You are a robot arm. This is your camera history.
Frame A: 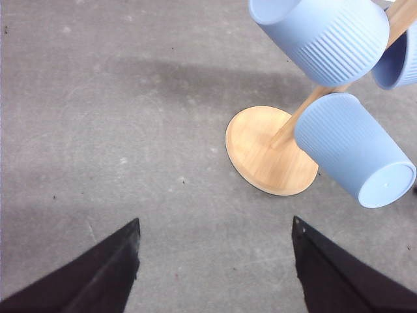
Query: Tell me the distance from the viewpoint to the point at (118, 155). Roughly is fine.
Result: I'd say 38 cm.
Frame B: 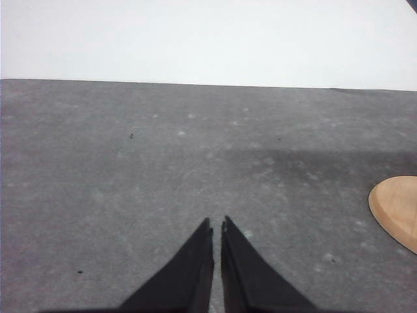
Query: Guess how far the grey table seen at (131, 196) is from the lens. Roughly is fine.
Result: The grey table seen at (131, 196) sits about 33 cm away.
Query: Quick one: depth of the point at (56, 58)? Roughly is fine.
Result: Somewhere near 65 cm.
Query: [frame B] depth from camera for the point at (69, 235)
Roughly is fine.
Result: 28 cm, roughly.
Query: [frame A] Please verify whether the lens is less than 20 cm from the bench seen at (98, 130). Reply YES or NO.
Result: NO
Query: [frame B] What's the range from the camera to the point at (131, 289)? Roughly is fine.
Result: It's 23 cm away.
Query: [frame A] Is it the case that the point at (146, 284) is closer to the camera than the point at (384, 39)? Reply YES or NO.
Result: NO
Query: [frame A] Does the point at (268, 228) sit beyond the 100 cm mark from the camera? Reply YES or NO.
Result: NO
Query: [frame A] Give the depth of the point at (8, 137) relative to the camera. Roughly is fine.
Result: Approximately 34 cm.
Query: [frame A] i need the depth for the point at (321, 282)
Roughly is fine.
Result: 10 cm, roughly.
